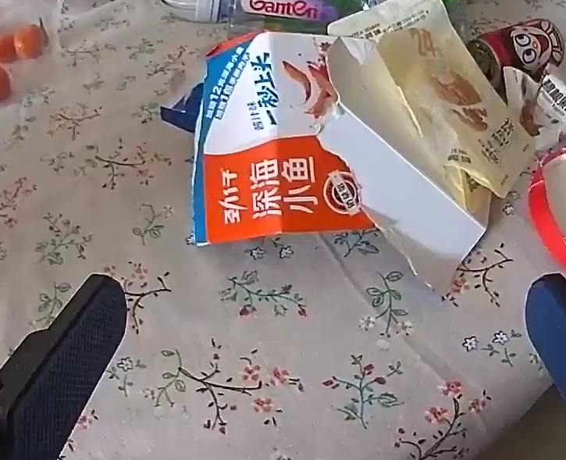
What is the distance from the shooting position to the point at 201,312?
0.290 m

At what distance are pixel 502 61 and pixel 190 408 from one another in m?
0.343

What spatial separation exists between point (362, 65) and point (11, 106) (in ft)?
1.226

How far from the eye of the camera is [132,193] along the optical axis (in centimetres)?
35.2

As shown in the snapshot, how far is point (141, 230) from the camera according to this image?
1.088 ft

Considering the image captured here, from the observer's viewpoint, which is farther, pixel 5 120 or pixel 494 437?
pixel 5 120

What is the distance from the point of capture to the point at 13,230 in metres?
0.338

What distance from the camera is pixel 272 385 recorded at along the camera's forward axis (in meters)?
0.259

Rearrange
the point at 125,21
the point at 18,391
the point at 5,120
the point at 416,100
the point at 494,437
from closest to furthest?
the point at 18,391 → the point at 494,437 → the point at 416,100 → the point at 5,120 → the point at 125,21

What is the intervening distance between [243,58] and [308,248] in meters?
0.127

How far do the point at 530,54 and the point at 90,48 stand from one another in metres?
0.457

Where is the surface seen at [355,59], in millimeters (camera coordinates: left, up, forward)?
(-43, 100, 268)

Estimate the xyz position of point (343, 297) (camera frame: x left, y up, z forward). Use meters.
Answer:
(-0.036, -0.041, 0.288)

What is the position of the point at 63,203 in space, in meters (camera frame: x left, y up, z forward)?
(0.173, 0.015, 0.351)

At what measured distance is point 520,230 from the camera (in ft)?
0.976

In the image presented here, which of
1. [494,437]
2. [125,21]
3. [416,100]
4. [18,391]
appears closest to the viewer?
[18,391]

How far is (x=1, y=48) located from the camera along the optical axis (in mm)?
469

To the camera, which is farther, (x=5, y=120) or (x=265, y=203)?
(x=5, y=120)

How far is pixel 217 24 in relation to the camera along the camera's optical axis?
48.7cm

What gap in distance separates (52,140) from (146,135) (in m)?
0.095

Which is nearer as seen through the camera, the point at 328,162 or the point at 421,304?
the point at 328,162

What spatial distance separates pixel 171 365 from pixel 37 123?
284 mm

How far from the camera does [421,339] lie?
10.46 inches
